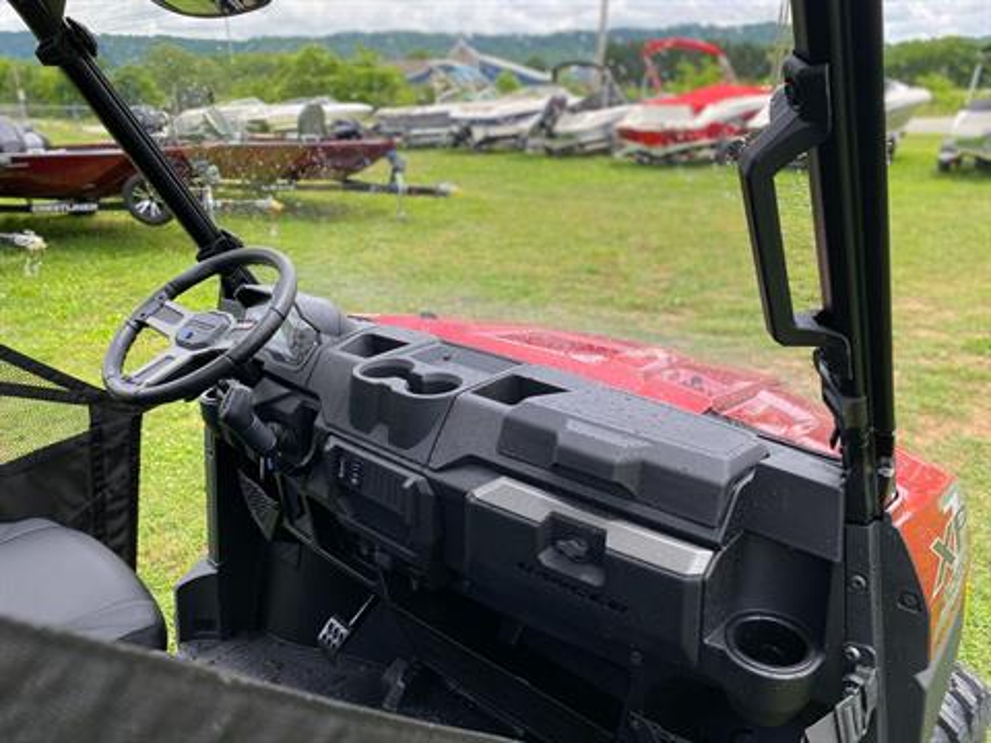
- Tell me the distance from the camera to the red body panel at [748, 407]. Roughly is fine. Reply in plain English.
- Close to 2.5 m.
